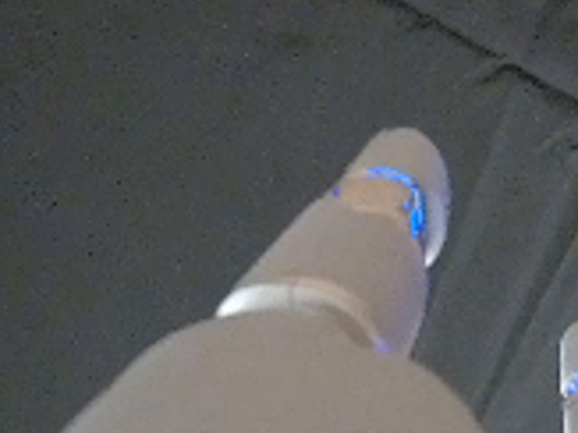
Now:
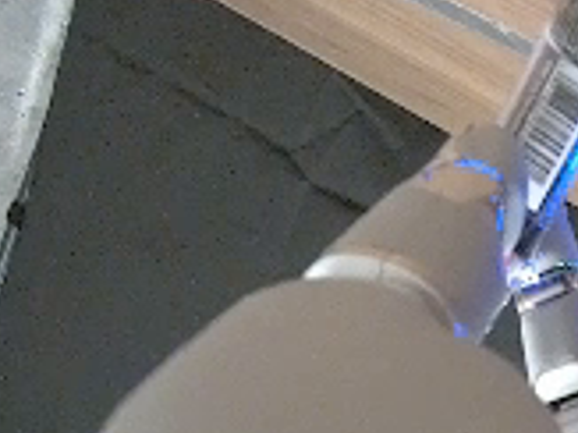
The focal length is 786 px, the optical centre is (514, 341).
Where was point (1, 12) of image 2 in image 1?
out of view
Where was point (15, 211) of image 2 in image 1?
out of view
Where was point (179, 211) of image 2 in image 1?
out of view
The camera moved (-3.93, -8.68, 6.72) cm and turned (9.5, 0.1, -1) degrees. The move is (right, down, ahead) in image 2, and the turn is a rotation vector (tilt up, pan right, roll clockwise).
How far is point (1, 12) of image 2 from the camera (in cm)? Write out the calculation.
Same point in image 1: out of view, so can't triangulate
Depth ≈ 80.2 cm
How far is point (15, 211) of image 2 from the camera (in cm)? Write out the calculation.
Same point in image 1: out of view, so can't triangulate
Depth ≈ 89.3 cm
